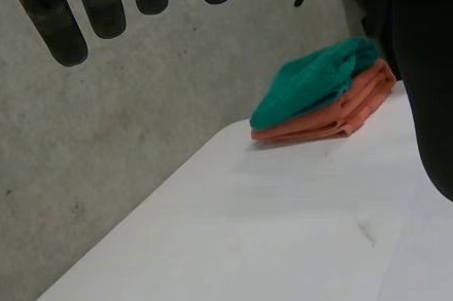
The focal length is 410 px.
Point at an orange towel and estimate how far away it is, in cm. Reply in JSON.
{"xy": [346, 114], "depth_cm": 61.7}
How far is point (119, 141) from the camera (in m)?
0.807
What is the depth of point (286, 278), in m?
0.408
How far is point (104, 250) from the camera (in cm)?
69.4
